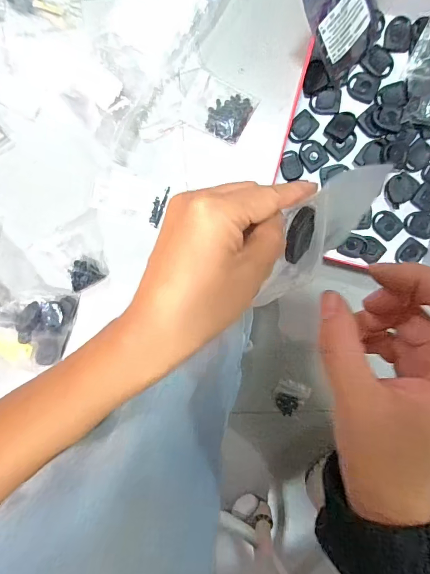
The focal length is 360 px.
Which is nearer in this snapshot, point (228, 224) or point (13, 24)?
point (228, 224)

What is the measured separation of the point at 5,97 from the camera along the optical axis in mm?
509

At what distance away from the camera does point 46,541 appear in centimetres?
13.3

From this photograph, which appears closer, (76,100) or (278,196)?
(278,196)

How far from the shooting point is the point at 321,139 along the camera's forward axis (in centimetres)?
47.9

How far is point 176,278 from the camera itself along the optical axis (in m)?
0.173

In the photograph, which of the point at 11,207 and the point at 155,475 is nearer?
the point at 155,475

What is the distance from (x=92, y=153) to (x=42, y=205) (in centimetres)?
10.7

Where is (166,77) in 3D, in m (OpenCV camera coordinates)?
(-0.065, -0.281, 0.488)

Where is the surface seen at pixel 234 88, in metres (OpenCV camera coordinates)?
(0.027, -0.266, 0.488)

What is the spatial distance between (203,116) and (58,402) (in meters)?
0.423

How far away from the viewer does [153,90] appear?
19.46 inches

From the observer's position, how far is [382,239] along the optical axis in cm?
49.2

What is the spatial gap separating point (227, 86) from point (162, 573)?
51.5 cm

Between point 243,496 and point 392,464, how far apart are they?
491 mm

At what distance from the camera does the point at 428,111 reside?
43.8cm

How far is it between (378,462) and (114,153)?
0.481 metres

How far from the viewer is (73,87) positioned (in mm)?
489

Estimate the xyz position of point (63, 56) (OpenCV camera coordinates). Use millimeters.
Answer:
(-208, -316, 497)

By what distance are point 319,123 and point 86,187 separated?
1.082 feet

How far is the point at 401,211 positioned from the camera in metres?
0.483
